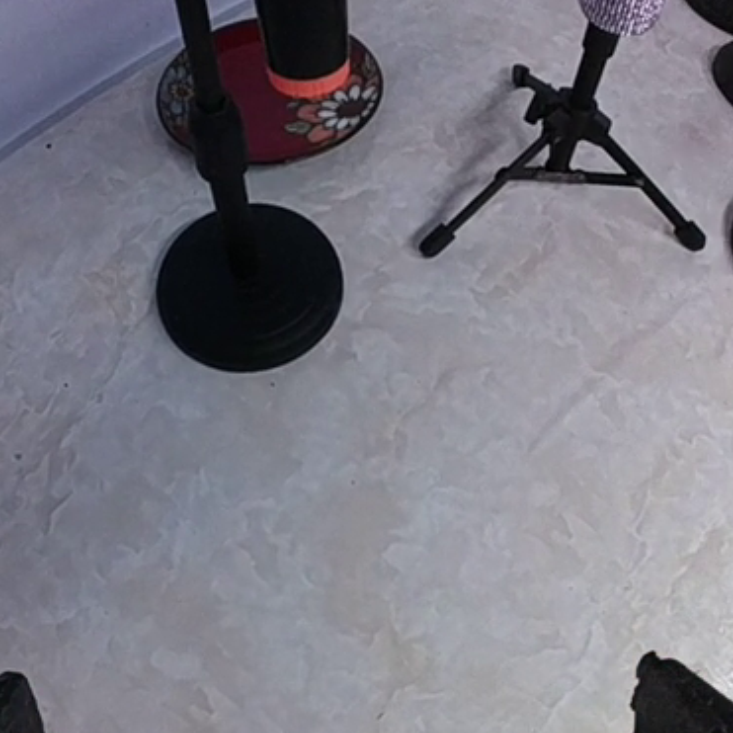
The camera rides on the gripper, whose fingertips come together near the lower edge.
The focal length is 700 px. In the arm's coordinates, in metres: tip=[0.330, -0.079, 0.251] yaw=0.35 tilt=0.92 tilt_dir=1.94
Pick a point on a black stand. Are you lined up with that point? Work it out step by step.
Black stand: pixel (251, 273)
Where the gripper would land if lowered vertically: (353, 699)
Gap right in the image ~ -0.051 m
Gap up in the image ~ 0.226 m
Image right, in the arm's axes = (cos(yaw), sin(yaw)) = (cos(0.35), sin(0.35)) = (0.939, 0.343)
Image up, in the arm's axes = (-sin(yaw), cos(yaw)) = (-0.343, 0.939)
Move = gap right * image right + gap up * image up = -0.051 * (0.939, 0.343) + 0.226 * (-0.343, 0.939) = (-0.125, 0.195) m
Goal = tip + move = (0.330, -0.079) + (-0.125, 0.195) = (0.205, 0.116) m
Length of the move = sqrt((-0.125)**2 + 0.195**2) = 0.232 m
Lined up (within 0.02 m)? 0.232 >= 0.02, so no
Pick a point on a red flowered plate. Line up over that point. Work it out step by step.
Red flowered plate: pixel (285, 129)
Where the gripper would land if lowered vertically: (353, 699)
Gap right in the image ~ -0.037 m
Gap up in the image ~ 0.354 m
Image right, in the arm's axes = (cos(yaw), sin(yaw)) = (cos(0.35), sin(0.35)) = (0.939, 0.343)
Image up, in the arm's axes = (-sin(yaw), cos(yaw)) = (-0.343, 0.939)
Move = gap right * image right + gap up * image up = -0.037 * (0.939, 0.343) + 0.354 * (-0.343, 0.939) = (-0.156, 0.320) m
Goal = tip + move = (0.330, -0.079) + (-0.156, 0.320) = (0.174, 0.241) m
Length of the move = sqrt((-0.156)**2 + 0.320**2) = 0.356 m
Lined up before the move (within 0.02 m)? 0.356 >= 0.02, so no
